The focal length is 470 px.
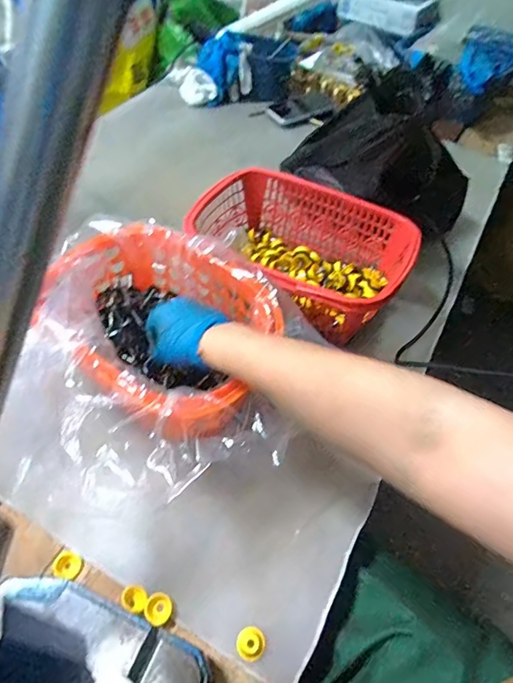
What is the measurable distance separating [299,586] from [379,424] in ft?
0.725

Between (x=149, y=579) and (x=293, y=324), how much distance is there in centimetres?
28.6

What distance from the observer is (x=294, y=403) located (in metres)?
0.374

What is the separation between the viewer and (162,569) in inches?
17.57

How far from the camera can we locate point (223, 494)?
48.2cm

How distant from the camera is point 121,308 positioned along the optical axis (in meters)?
0.554

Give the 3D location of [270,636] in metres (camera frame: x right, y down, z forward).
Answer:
(0.013, 0.267, 0.423)

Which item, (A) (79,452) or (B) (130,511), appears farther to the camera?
(B) (130,511)

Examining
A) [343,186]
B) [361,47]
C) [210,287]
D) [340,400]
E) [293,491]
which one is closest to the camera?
[340,400]

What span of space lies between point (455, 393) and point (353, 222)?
400 mm

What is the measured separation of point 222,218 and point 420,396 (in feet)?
1.480

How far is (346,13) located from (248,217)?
2.666 feet

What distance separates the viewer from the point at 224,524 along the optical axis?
1.538 feet

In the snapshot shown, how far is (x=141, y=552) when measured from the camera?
17.80 inches

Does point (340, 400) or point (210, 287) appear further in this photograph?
point (210, 287)

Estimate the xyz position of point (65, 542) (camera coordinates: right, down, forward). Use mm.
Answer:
(-188, 198, 460)

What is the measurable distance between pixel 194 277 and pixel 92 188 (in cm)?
35.2

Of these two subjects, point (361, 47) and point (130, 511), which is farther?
point (361, 47)

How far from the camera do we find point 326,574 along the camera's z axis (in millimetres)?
456

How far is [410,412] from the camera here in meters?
0.313

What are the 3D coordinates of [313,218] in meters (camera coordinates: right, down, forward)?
(0.084, -0.182, 0.688)

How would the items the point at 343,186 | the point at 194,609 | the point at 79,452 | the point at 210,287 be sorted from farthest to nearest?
the point at 343,186 > the point at 210,287 > the point at 194,609 > the point at 79,452

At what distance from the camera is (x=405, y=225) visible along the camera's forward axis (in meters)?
0.615
